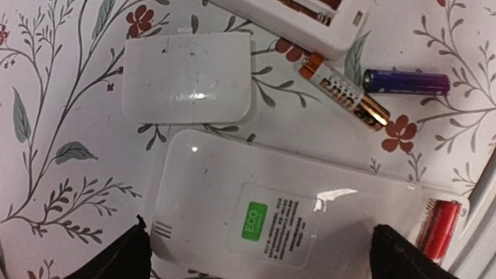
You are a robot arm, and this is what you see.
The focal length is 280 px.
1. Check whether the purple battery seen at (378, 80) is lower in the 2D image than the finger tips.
No.
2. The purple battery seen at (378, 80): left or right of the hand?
Right.
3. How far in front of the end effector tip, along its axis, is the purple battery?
40 mm.
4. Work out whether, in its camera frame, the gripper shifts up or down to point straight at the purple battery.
Up.
